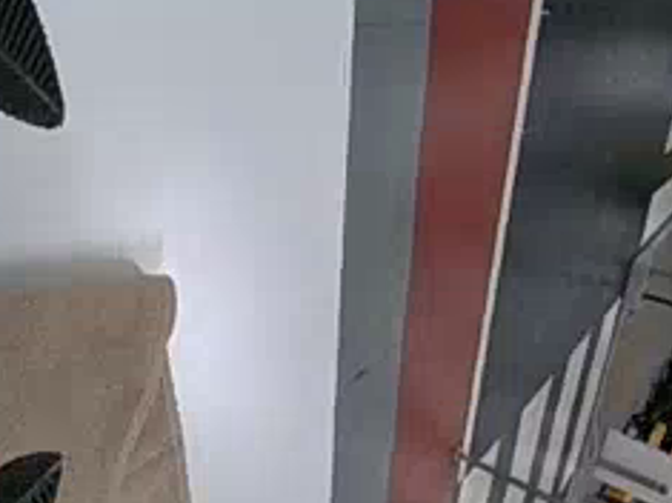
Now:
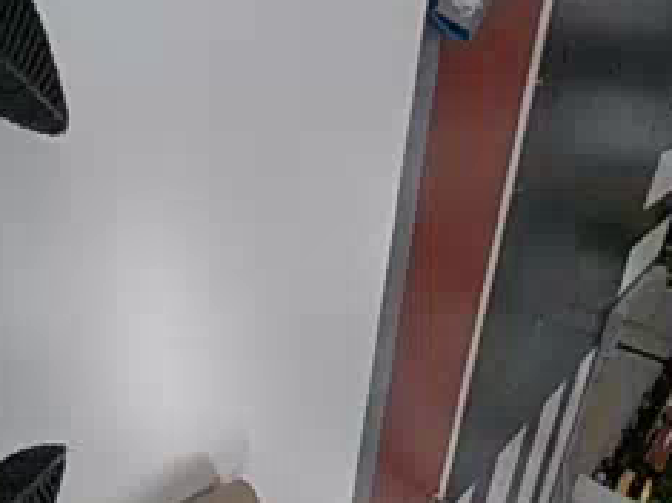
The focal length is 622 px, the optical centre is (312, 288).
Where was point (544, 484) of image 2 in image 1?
[574, 439]
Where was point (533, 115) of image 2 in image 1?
[540, 50]
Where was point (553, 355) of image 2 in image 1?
[575, 307]
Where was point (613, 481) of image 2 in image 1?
[645, 435]
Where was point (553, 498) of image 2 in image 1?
[583, 454]
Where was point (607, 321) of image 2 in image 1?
[631, 272]
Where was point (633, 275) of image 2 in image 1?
[656, 224]
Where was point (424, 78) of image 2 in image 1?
[420, 7]
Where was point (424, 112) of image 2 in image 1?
[422, 45]
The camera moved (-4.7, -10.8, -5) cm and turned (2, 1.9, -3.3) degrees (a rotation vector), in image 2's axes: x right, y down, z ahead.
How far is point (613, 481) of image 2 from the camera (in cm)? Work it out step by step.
Match in image 1: (645, 435)
Lens distortion: small
Corrected for the turn = (645, 435) rotated by (-2, -1.9, 3.3) degrees = (612, 474)
Disparity in y = 474 - 481 = -7 px, too small to triangulate
Estimated depth ≈ 846.5 cm
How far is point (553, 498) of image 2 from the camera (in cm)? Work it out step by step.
Match in image 1: (583, 454)
Lens distortion: small
Corrected for the turn = (583, 454) rotated by (-2, -1.9, 3.3) degrees = (551, 490)
Disparity in y = 490 - 498 = -8 px, too small to triangulate
Estimated depth ≈ 683.5 cm
